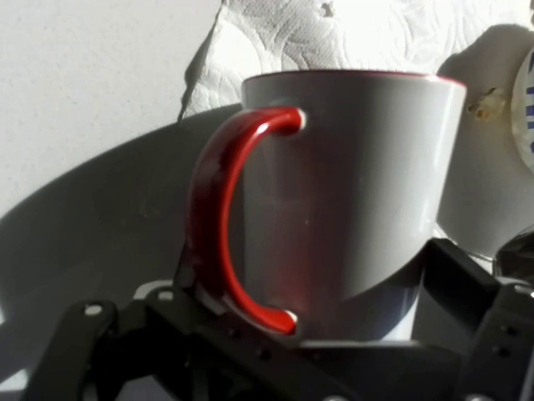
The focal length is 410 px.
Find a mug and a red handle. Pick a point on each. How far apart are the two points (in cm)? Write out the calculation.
Mug: at (351, 130), depth ≈ 11.7 cm
Red handle: at (255, 123), depth ≈ 11.2 cm
Offset in the image plane ≈ 2.8 cm
Depth offset = 11.7 - 11.2 = 0.5 cm
Total distance = sqrt(offset in the image plane^2 + depth offset^2) = sqrt(2.8^2 + 0.5^2) = 2.8 cm
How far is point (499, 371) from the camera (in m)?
0.077
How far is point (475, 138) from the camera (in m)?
0.271
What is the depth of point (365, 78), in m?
0.112
